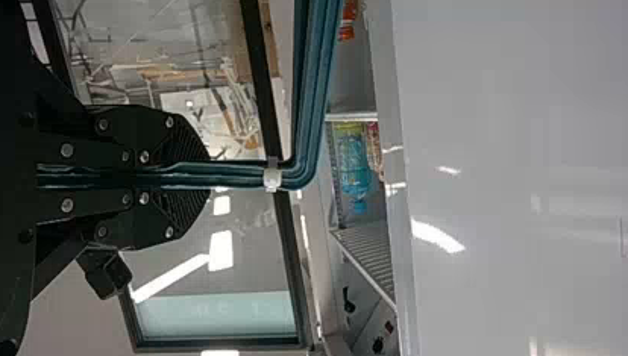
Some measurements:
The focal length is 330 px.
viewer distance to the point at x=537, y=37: 0.271 meters.
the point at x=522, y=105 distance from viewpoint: 0.282 meters.
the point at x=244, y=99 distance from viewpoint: 0.703 meters.
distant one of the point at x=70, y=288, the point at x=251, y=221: The point at x=70, y=288.
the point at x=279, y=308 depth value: 0.810 meters.
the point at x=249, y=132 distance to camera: 0.717 meters.
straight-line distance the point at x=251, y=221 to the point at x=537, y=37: 0.629 meters.
